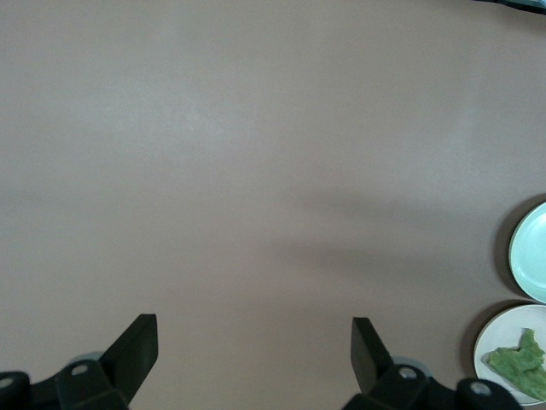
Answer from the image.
Looking through the camera, the lettuce at column 515, row 363 is about 60.4 cm away.
The estimated distance from the point at column 347, row 344 to the lettuce at column 515, row 363 is 30.9 cm.
The point at column 446, row 76 has a depth from the camera of 55.1 cm.
The camera sees the point at column 347, row 344 at a depth of 61.6 cm.
The point at column 136, row 236 lies at roughly 58.4 cm from the camera.
The point at column 354, row 78 appears at a camera distance of 55.0 cm.
